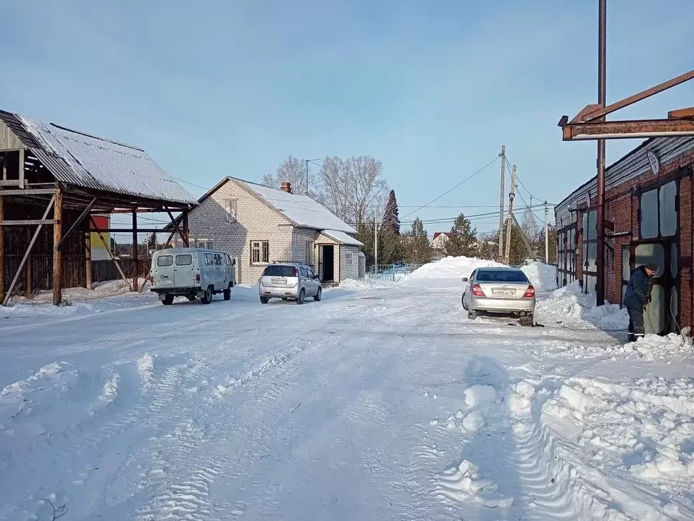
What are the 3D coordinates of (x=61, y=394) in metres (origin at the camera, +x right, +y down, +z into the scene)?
(-3.23, 1.51, 5.90)

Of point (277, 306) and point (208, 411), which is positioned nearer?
point (208, 411)

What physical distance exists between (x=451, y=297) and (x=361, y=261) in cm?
1819

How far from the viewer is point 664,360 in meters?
8.68

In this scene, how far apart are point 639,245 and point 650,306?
219cm

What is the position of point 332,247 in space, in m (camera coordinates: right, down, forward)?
(-1.10, -0.94, 38.94)

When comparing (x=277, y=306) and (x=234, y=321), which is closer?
(x=234, y=321)

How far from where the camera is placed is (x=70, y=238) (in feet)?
86.7

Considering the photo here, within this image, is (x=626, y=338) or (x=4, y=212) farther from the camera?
(x=4, y=212)

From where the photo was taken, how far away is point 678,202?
10440 millimetres

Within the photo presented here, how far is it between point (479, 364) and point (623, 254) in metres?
8.59

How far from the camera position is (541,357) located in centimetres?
941

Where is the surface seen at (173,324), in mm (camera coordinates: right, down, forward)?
(-4689, 1721, 14139)

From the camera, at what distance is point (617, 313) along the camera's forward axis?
47.0ft

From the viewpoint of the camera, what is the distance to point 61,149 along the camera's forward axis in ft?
64.6

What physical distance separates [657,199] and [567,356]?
197 inches

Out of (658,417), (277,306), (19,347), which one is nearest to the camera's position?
(658,417)

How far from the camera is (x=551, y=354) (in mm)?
9682

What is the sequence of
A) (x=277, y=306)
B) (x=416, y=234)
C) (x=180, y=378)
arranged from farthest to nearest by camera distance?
(x=416, y=234)
(x=277, y=306)
(x=180, y=378)

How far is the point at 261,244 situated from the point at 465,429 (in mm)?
29504

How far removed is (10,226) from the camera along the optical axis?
23003 millimetres

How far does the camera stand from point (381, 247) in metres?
52.9

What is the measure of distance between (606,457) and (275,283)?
16.6m
